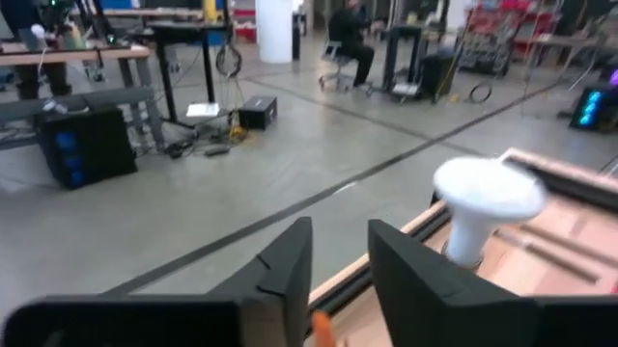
In this image, the depth of the spot at pixel (72, 218) is roughly 1.85 m.
Depth-wise, of the spot at pixel (205, 233) and the spot at pixel (433, 163), the nearer is the spot at pixel (205, 233).
The distance separating the spot at pixel (433, 163) and the spot at pixel (231, 148) is roughly 1.72 m.
Along the camera's viewing axis, the spot at pixel (467, 237) is 0.30 m out.
